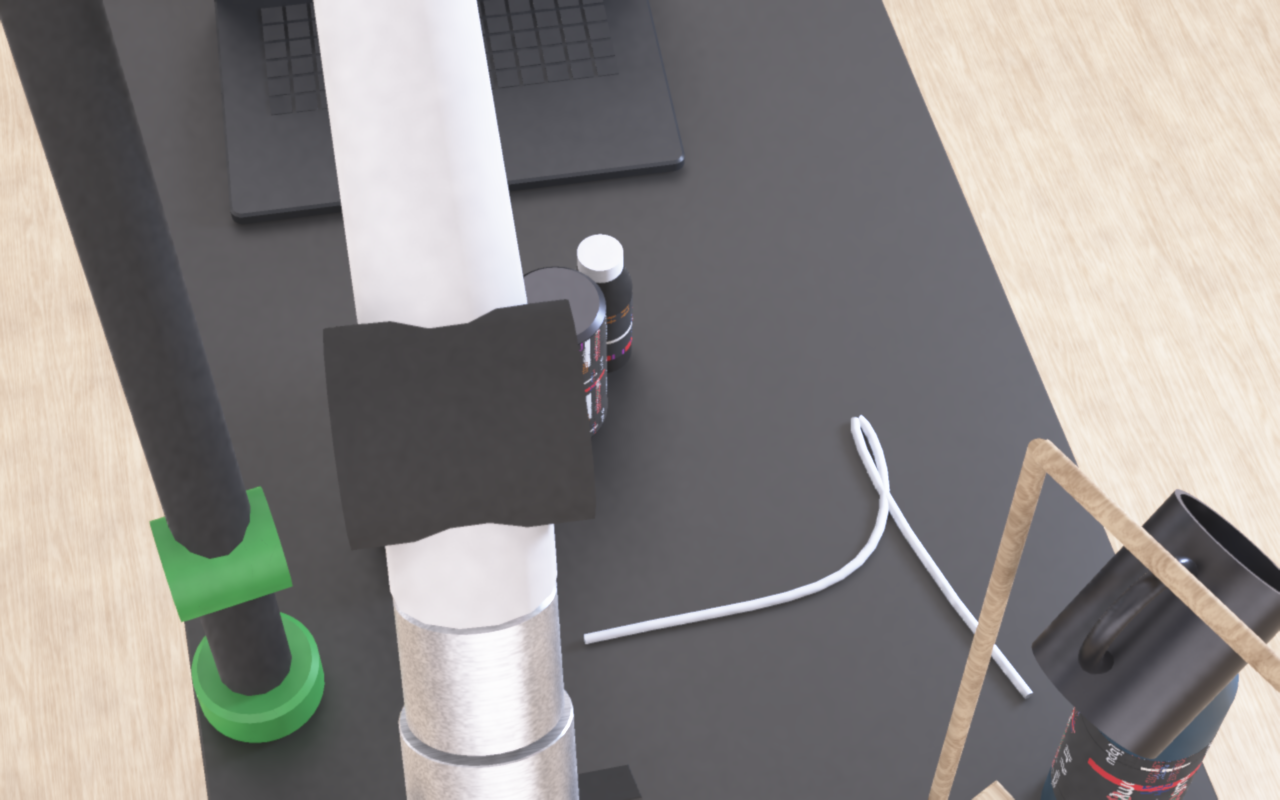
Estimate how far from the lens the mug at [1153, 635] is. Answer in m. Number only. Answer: 0.889
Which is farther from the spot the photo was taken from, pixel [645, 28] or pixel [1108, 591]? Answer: pixel [645, 28]
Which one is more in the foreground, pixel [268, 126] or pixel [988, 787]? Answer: pixel [988, 787]
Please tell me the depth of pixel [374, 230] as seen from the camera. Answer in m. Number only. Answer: 0.797
